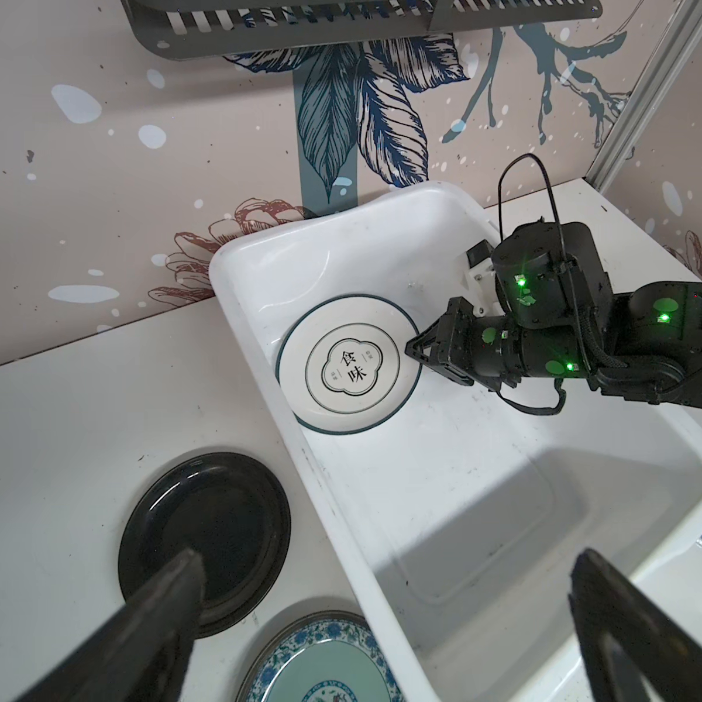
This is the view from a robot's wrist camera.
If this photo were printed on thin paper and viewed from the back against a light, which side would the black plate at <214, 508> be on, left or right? Right
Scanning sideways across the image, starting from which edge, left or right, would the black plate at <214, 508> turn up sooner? Left
